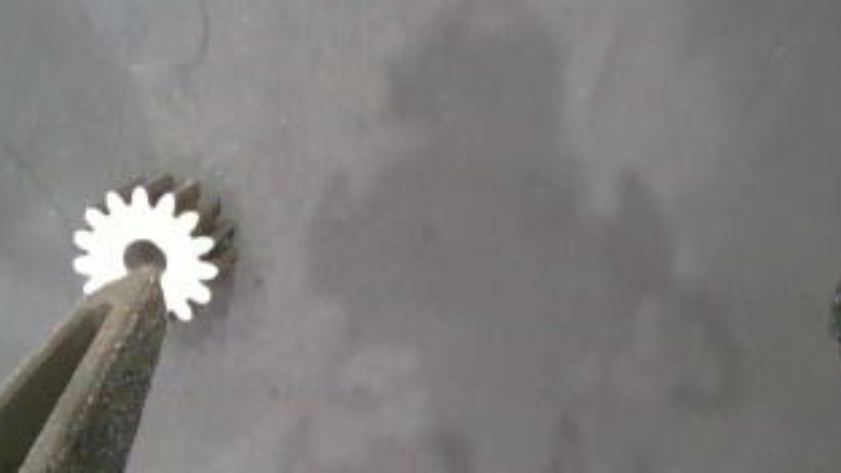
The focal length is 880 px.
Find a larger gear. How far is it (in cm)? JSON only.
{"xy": [157, 227], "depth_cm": 29.9}
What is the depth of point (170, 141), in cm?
31.9
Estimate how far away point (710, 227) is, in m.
0.320
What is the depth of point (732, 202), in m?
0.317
